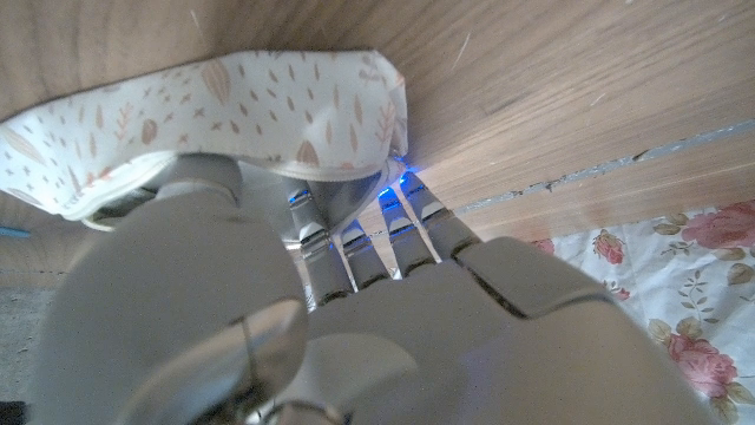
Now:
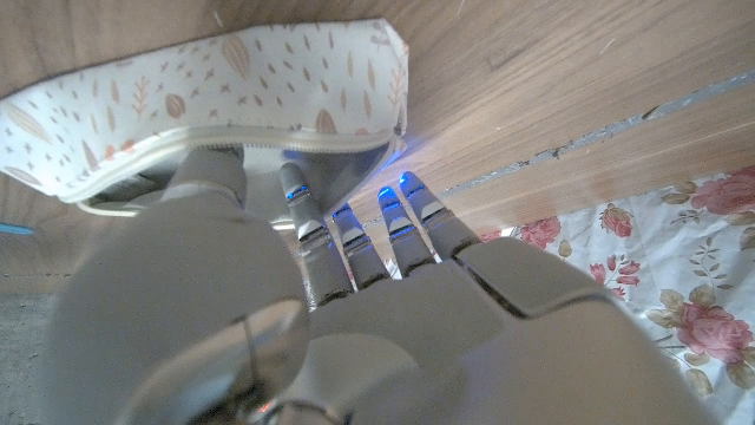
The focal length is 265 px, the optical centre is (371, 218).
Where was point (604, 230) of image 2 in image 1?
[596, 256]
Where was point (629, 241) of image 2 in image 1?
[620, 268]
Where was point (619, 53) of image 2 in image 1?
[609, 106]
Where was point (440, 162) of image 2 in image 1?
[436, 189]
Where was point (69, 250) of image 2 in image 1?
[64, 251]
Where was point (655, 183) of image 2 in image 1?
[647, 213]
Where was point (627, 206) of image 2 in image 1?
[619, 233]
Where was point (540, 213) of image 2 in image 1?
[535, 235]
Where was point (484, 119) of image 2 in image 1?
[478, 155]
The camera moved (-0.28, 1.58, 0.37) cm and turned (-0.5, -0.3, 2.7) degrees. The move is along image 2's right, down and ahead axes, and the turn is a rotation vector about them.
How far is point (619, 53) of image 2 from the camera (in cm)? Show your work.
In image 1: (609, 106)
Lens distortion: small, but non-square pixels can throw off triangulation
Estimated depth: about 13.8 cm
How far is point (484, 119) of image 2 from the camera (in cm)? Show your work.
In image 1: (478, 155)
Lens distortion: small, but non-square pixels can throw off triangulation
Estimated depth: about 17.6 cm
